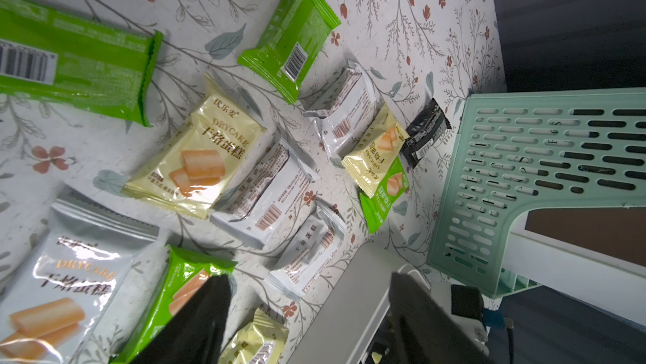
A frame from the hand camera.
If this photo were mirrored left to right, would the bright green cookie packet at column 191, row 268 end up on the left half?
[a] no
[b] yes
[a] no
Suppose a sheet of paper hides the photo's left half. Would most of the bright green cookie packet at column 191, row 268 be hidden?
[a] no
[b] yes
[b] yes
